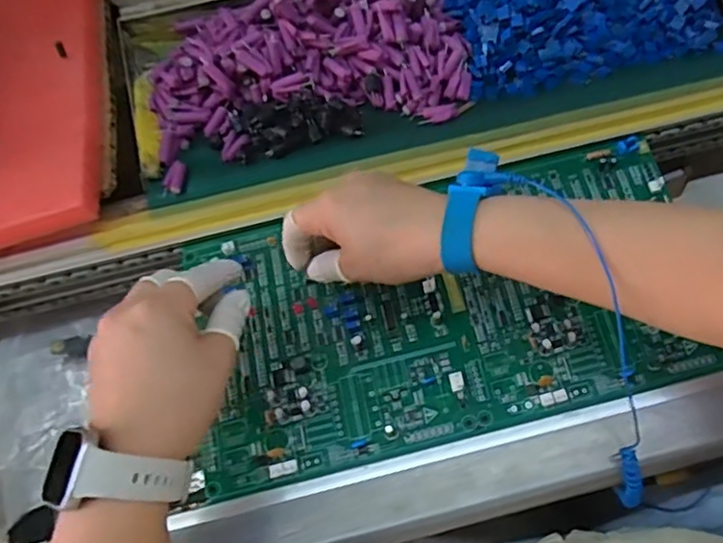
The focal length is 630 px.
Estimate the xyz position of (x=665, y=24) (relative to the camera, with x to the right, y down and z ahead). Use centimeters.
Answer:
(23.7, -19.2, 46.5)

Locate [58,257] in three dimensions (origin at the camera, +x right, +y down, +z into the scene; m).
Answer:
(-0.217, -0.010, 0.500)

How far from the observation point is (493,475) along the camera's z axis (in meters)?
0.374

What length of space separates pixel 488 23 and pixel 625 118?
0.130m

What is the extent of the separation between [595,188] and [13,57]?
45.7 centimetres

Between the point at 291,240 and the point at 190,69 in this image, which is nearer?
the point at 291,240

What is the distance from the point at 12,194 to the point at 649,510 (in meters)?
0.563

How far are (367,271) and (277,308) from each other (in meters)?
0.103

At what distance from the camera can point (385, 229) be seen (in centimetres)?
36.2

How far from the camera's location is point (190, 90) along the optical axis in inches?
20.15

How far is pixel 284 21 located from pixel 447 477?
354 mm

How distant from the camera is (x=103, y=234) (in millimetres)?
486

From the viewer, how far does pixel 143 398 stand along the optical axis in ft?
1.081

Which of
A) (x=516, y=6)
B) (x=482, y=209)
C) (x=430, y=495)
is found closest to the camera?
(x=482, y=209)

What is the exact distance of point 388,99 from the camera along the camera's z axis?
49.7 centimetres

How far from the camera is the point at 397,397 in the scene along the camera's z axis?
41.9cm

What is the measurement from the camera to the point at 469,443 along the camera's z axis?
15.38 inches

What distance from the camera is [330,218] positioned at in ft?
1.248

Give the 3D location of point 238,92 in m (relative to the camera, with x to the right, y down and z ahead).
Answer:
(-0.092, -0.138, 0.512)

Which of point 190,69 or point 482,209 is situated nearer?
point 482,209

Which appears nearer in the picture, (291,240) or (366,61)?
(291,240)

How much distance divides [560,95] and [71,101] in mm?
372

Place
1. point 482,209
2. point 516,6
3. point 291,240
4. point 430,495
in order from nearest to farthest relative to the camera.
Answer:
point 482,209, point 430,495, point 291,240, point 516,6
